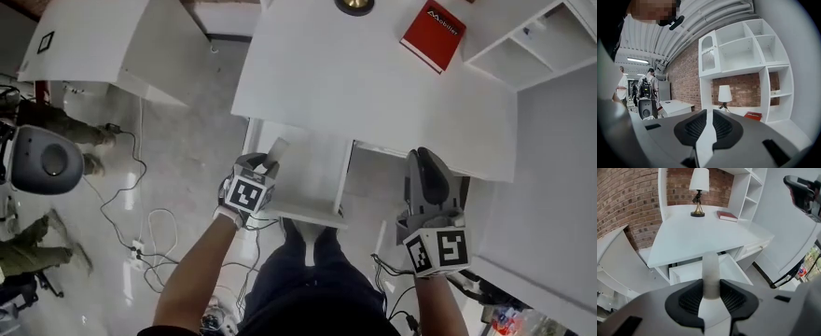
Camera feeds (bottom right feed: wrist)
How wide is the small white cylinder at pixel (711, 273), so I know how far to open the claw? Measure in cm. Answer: Approx. 3.2 centimetres.
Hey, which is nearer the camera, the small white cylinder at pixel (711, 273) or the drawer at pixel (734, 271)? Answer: The small white cylinder.
